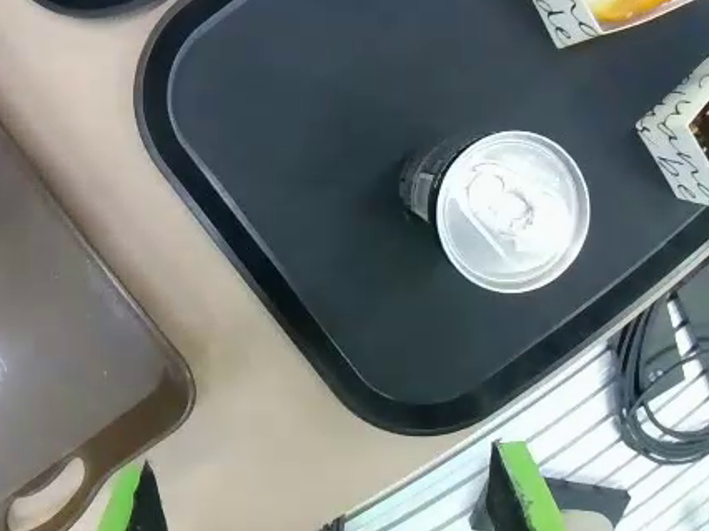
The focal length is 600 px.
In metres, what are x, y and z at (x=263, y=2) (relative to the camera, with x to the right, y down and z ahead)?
(-0.043, -0.131, 0.279)

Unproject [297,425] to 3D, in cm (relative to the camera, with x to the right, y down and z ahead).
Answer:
(-3.1, 8.9, 32.8)

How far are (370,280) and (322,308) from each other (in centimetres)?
2.9

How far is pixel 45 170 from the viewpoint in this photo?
0.290 meters

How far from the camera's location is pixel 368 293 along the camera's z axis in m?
0.313

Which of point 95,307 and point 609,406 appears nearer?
point 95,307

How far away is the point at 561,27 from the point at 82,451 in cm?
35.1

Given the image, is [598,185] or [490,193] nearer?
[490,193]

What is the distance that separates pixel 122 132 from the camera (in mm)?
289

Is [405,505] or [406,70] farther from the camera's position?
[405,505]

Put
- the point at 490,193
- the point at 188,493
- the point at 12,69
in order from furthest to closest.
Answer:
the point at 188,493 > the point at 12,69 > the point at 490,193

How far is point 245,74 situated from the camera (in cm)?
28.6

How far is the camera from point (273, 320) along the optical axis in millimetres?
314

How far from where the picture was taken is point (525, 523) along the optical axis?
105 millimetres

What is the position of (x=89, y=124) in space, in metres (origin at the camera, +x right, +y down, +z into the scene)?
(-0.136, -0.075, 0.287)

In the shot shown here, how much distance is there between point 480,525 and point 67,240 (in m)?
0.424

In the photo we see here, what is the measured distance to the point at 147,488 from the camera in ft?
0.403

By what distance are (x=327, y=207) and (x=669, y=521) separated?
0.520m

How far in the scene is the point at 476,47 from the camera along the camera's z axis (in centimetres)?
28.9

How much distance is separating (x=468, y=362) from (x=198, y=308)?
14.8 centimetres

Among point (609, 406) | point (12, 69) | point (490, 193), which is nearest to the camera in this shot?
point (490, 193)

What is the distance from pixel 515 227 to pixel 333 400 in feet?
0.561

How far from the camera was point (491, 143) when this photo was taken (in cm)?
18.4
